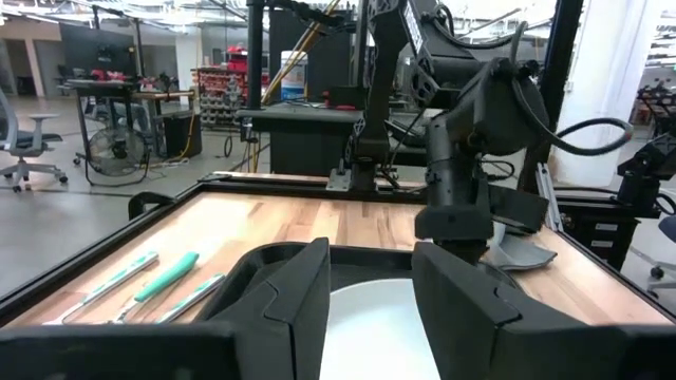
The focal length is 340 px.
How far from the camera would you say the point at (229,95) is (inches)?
205 inches
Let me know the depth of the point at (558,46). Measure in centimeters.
66 centimeters
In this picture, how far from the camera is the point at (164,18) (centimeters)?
455 centimeters
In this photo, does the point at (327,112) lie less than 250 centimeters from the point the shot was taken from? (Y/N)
Y
